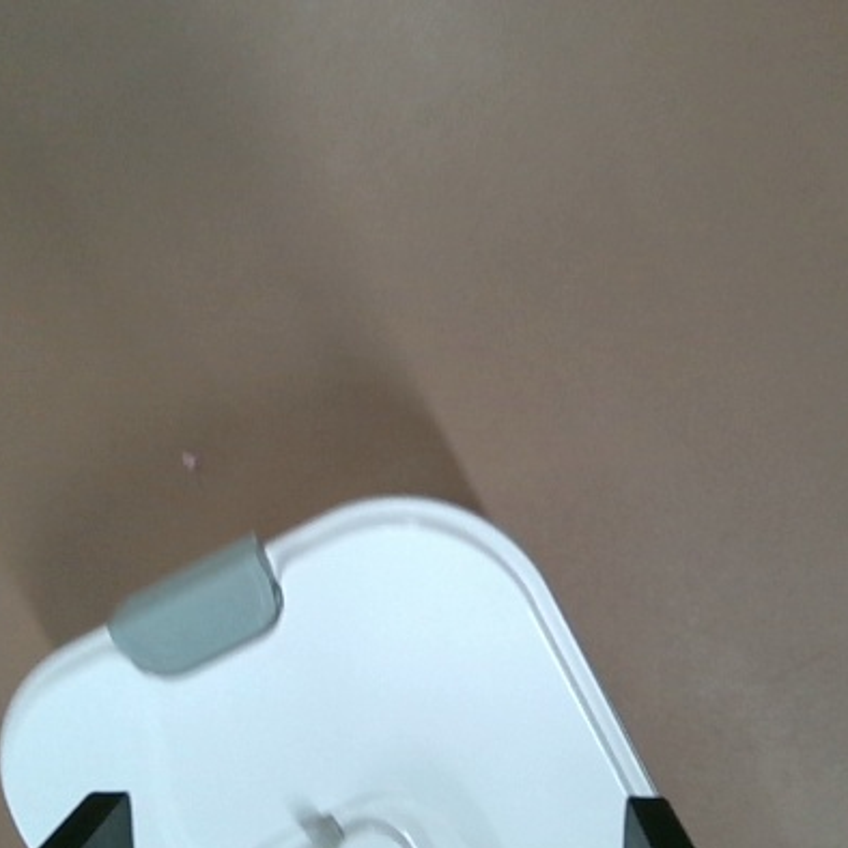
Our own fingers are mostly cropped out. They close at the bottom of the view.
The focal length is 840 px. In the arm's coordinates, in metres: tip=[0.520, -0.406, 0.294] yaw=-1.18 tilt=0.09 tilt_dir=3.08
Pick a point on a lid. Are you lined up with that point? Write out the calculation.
Lid: pixel (360, 732)
Going straight down, the gripper lands at: (418, 629)
Gap right in the image ≈ -0.023 m
Gap up in the image ≈ -0.041 m
Image right, in the arm's axes = (cos(yaw), sin(yaw)) = (cos(-1.18), sin(-1.18)) = (0.381, -0.925)
Image up, in the arm's axes = (-sin(yaw), cos(yaw)) = (0.925, 0.381)
Move = gap right × image right + gap up × image up = -0.023 × (0.381, -0.925) + (-0.041) × (0.925, 0.381) = (-0.047, 0.006) m
Target = tip + move = (0.520, -0.406) + (-0.047, 0.006) = (0.473, -0.400) m
Distance to move = √((-0.047)² + 0.006²) = 0.047 m
Lined up (within 0.02 m)? 0.047 ≥ 0.02, so no
